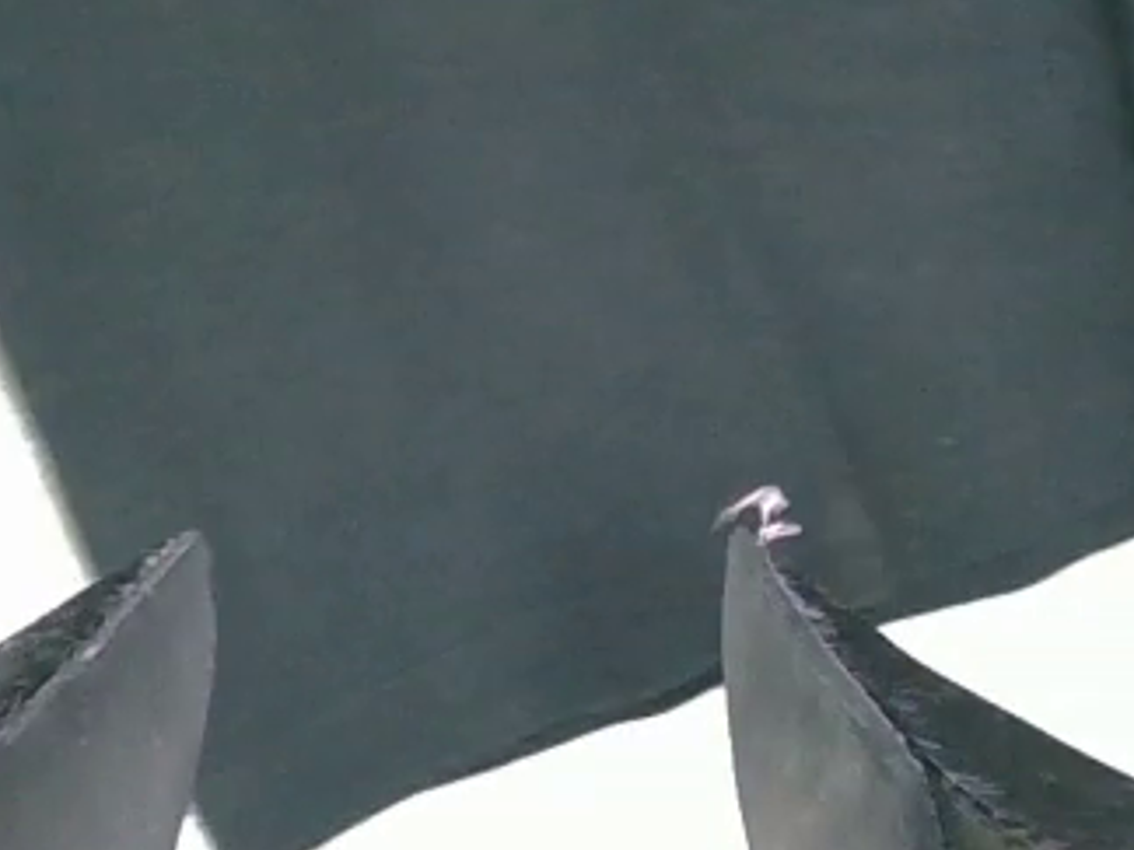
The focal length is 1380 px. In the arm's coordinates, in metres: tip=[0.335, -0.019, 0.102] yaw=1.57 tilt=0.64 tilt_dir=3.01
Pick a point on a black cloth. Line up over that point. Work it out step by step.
Black cloth: pixel (526, 61)
Going straight down, the gripper lands at: (436, 383)
Offset right in the picture ≈ 0.016 m
Offset up in the picture ≈ 0.054 m
Picture right, in the arm's axes = (cos(yaw), sin(yaw)) = (cos(1.57), sin(1.57)) = (0.001, 1.000)
Picture up, in the arm's axes = (-sin(yaw), cos(yaw)) = (-1.000, 0.001)
Move = offset right · picture right + offset up · picture up = 0.016 · (0.001, 1.000) + 0.054 · (-1.000, 0.001) = (-0.054, 0.016) m
Target = tip + move = (0.335, -0.019) + (-0.054, 0.016) = (0.281, -0.003) m
Length of the move = √((-0.054)² + 0.016²) = 0.056 m
Lined up already (within 0.02 m)? 0.056 ≥ 0.02, so no
